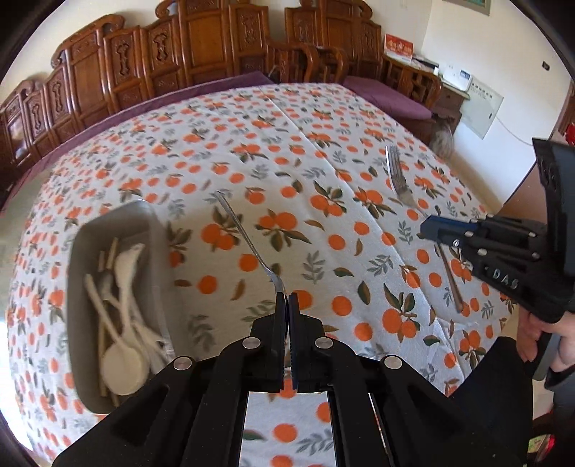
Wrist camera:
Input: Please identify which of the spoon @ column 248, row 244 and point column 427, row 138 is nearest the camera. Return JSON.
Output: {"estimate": "spoon @ column 248, row 244"}
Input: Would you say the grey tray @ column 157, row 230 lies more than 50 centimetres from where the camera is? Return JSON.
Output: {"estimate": false}
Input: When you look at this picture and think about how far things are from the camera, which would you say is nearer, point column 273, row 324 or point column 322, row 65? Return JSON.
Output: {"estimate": "point column 273, row 324"}
